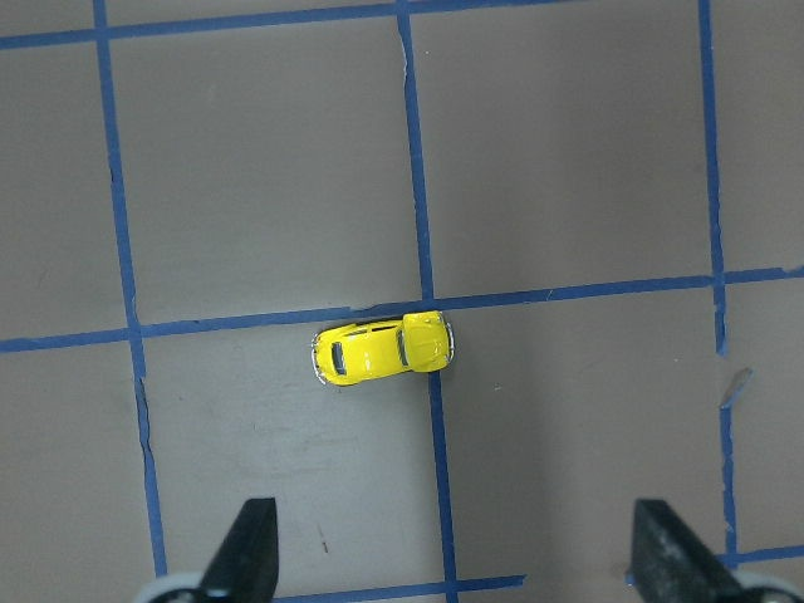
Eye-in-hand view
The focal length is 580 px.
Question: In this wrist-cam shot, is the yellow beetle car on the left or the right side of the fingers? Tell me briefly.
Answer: left

